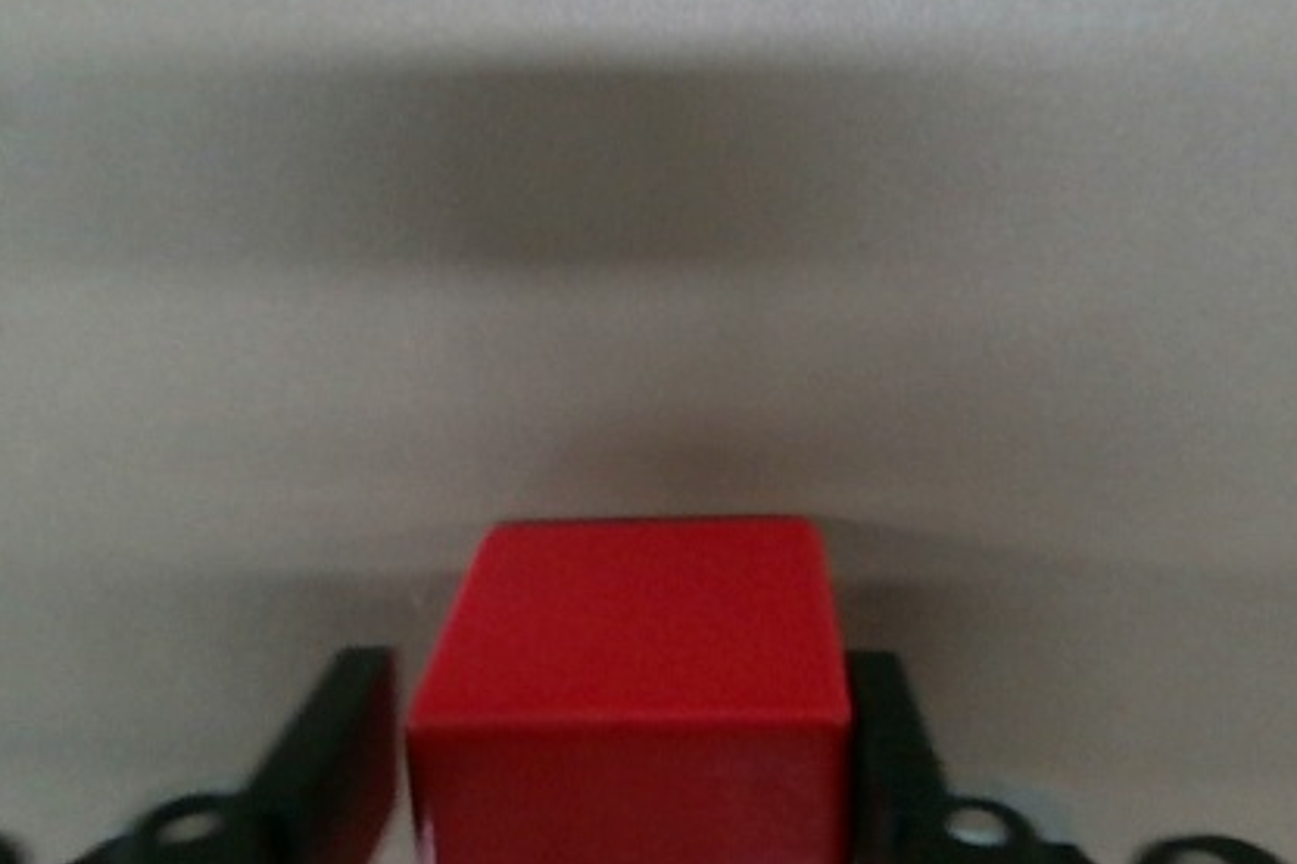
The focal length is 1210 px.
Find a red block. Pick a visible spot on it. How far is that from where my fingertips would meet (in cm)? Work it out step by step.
Where the fingertips would meet: at (616, 710), depth ~ 16.4 cm
Red block: at (631, 709), depth ~ 13.3 cm
Forward = object depth - fingertip depth = 13.3 - 16.4 = -3.1 cm
Right of the fingertips ~ 0.4 cm
Down from the fingertips ~ -1.2 cm
Total distance = sqrt(forward**2 + right**2 + down**2) = sqrt((-3.1)**2 + 0.4**2 + (-1.2)**2) = 3.3 cm
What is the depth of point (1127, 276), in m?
0.165
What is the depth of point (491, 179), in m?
0.163
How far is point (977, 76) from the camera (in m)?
0.159
